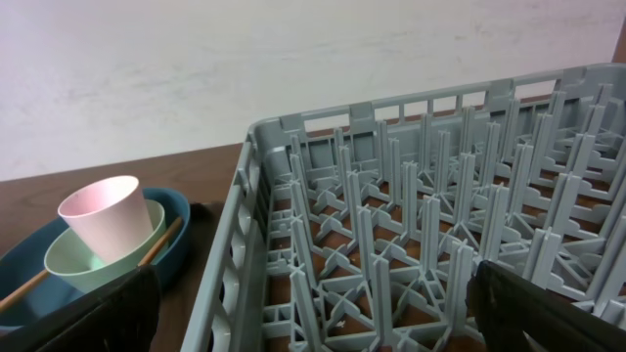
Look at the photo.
If you stood in front of the camera looking at it, would the pink cup be on your right?
Answer: Yes
If the camera pans left, does the pink cup leave the frame later or earlier than whatever is at the centre right now?
Answer: Later
In which direction, left or right, would the green bowl near (72, 263) travel across the frame if it were taken away from the middle?
Answer: Left
